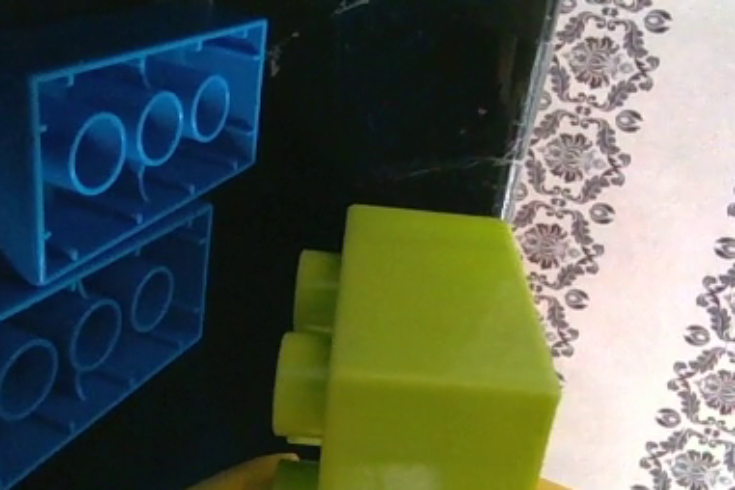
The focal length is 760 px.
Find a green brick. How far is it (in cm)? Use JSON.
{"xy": [419, 417], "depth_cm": 6.5}
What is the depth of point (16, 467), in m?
0.117
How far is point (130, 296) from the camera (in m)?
0.137
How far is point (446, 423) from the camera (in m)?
0.065
